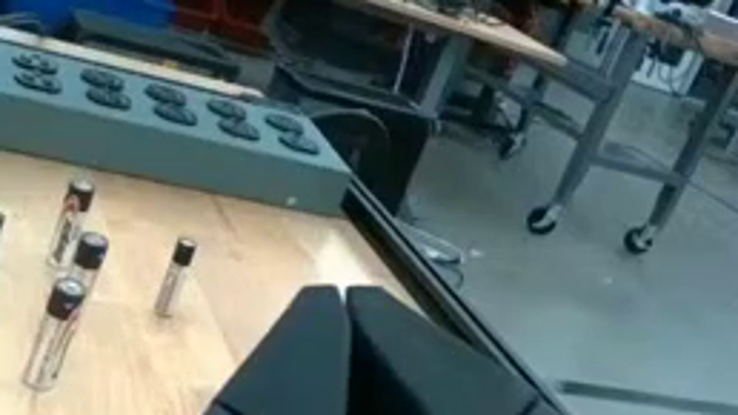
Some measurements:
**Question:** Please report the distance between the lens and the spot at (524, 107). [metres]
**Answer:** 4.23 metres.

**Question:** what is distance of the spot at (135, 187) to the camera
[metres]
**Answer:** 0.62 metres.

**Question:** For this image, determine the depth of the spot at (650, 344). [metres]
**Answer:** 3.20 metres.

